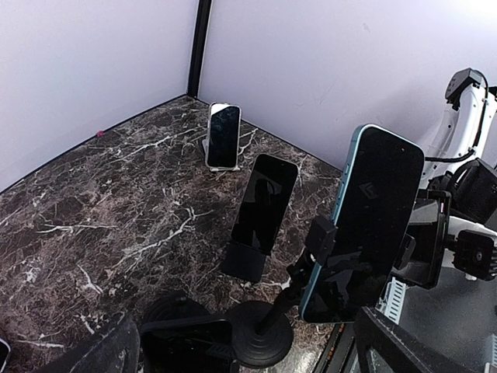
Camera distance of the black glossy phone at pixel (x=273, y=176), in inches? 16.0
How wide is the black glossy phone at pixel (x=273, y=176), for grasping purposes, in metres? 0.067
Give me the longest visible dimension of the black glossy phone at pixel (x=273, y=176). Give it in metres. 0.143
